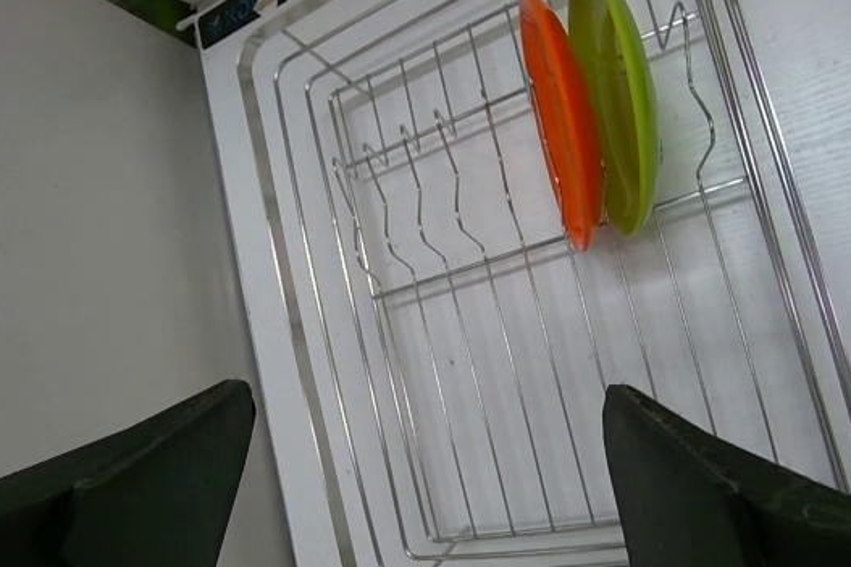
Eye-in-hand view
Query: To move the lime green plate at <604, 29> toward the middle of the image, do I slide it right or left?
Result: left
Query: When the lime green plate at <604, 29> is dragged toward the photo's centre, which side of it trails, right or left?
Result: right
Query: Relative to the orange plate at <567, 126>, is steering to the left a move toward or away from it?
Result: away from
